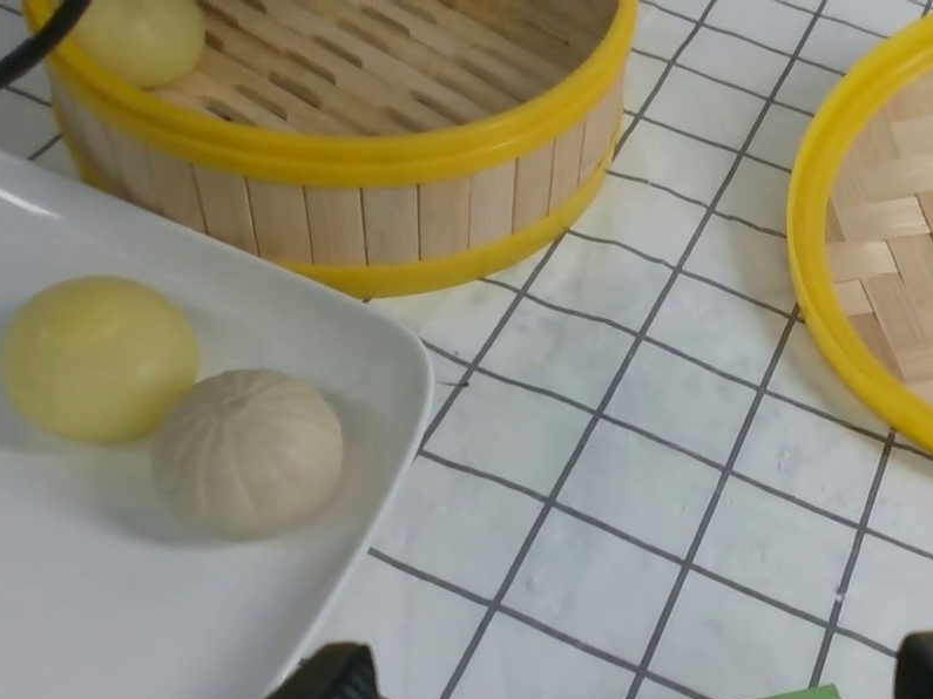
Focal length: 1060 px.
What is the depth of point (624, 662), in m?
0.32
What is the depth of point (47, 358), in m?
0.31
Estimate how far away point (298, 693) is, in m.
0.10
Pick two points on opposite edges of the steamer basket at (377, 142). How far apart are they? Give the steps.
Real span ≈ 19.9 cm
Opposite edges: (68, 148), (613, 148)
Span in the image = 613 - 68 = 545 px
